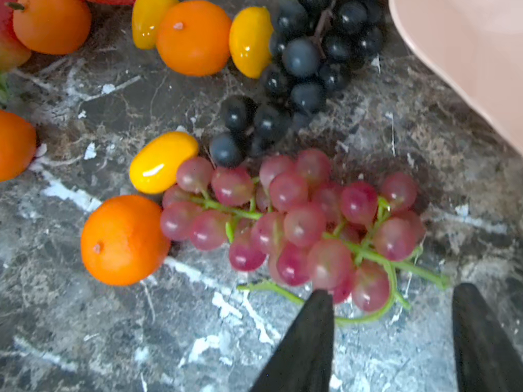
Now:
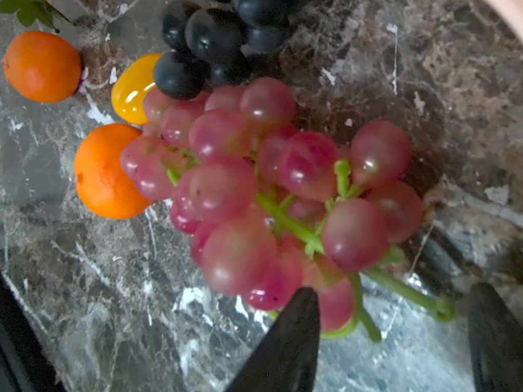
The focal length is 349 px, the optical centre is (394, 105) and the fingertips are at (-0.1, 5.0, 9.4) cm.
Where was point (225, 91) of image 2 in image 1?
[278, 159]
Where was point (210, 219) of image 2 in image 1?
[303, 242]
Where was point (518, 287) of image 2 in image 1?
[478, 261]
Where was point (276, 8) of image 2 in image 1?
[322, 103]
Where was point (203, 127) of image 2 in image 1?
[280, 183]
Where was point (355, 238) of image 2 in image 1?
[400, 241]
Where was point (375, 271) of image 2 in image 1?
[405, 263]
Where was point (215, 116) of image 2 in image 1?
[285, 175]
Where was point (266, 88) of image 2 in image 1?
[314, 155]
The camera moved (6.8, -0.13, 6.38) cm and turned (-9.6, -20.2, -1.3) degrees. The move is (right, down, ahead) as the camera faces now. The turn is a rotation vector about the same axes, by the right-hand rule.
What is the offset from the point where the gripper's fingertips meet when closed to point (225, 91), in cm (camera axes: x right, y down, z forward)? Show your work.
In image 1: (278, 159)
Lens distortion: small
Corrected for the turn = (278, 159) rotated by (9.6, 20.2, 1.3) degrees = (405, 97)
Disparity in x = 405 - 225 = 180 px
Pixels from centre = 405 - 394 = 11 px
Depth = (focal length * move right - pixels from centre * move ahead) / disparity = (349 * 6.8 - 11 * 6.38) / 180 = (2373.2 - 70.18) / 180 = 2303.02 / 180 = 12.8 cm
Right of the camera = (x - centre x) * depth / focal length = (225 - 394) * 12.8 / 349 = -6.2 cm
Down from the camera = (y - centre y) * depth / focal length = (91 - 105) * 12.8 / 349 = -0.5 cm
From the fingertips = (right, down, depth) - fingertips = (-6.2, -0.5, 12.8) - (-0.1, 5.0, 9.4) = (-6.1, -5.5, 3.4) cm
Between the fingers? no
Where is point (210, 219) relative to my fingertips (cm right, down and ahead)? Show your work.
In image 1: (303, 242)
Lens distortion: small
Corrected for the turn = (303, 242) rotated by (9.6, 20.2, 1.3) degrees = (427, 174)
Disparity in x = 427 - 210 = 217 px
Pixels from centre = 427 - 394 = 33 px
Depth = (focal length * move right - pixels from centre * move ahead) / disparity = (349 * 6.8 - 33 * 6.38) / 217 = (2373.2 - 210.54) / 217 = 2162.66 / 217 = 10.0 cm
Right of the camera ≈ -5.3 cm
Down from the camera ≈ 3.0 cm
From the fingertips = (right, down, depth) - fingertips = (-5.3, 3.0, 10.0) - (-0.1, 5.0, 9.4) = (-5.2, -2.0, 0.6) cm
Between the fingers? no
